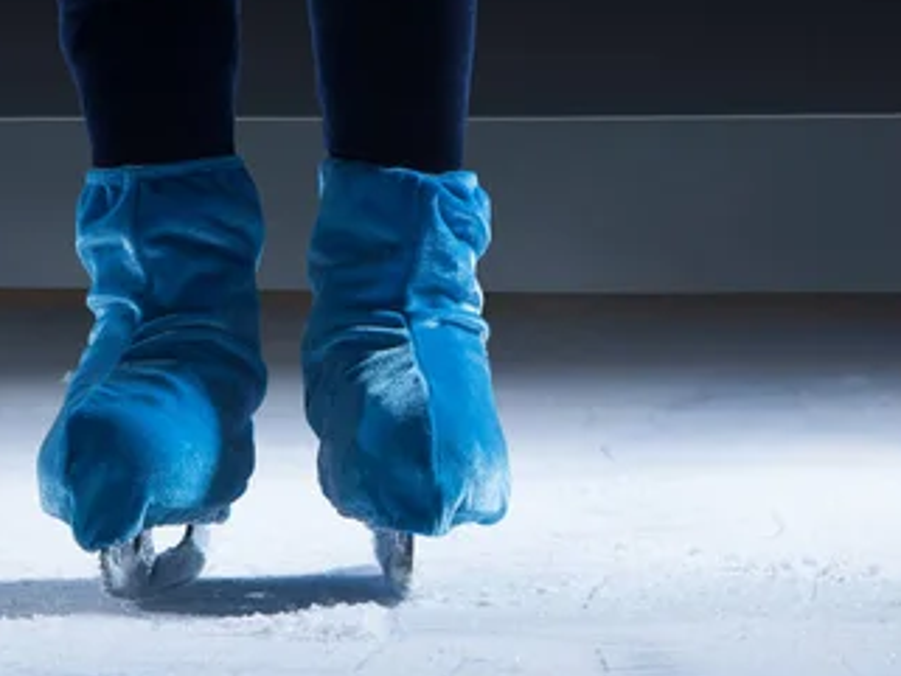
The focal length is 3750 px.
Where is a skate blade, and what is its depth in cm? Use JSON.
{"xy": [152, 568], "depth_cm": 212.2}
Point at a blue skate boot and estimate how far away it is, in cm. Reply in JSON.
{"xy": [161, 366], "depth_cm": 210.6}
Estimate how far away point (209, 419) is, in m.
2.097
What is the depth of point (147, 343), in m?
2.128
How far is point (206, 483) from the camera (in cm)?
208.5
